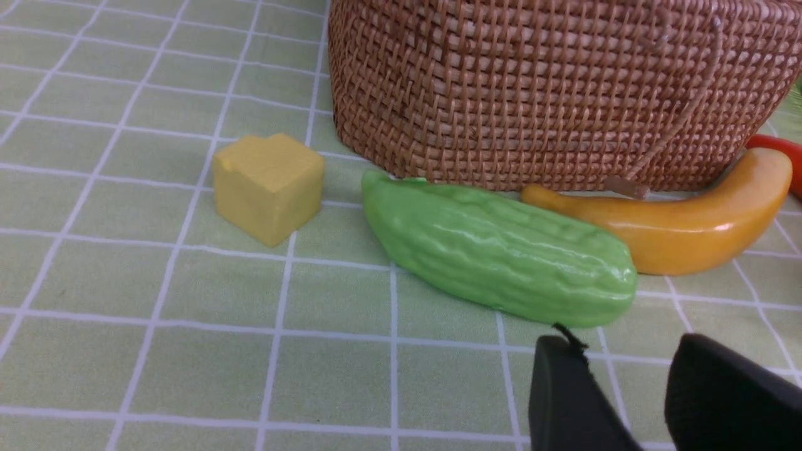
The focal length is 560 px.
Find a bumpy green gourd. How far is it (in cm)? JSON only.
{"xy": [510, 255], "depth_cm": 23.1}
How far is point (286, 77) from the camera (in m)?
0.351
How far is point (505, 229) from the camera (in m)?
0.234
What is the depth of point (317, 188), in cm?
26.0
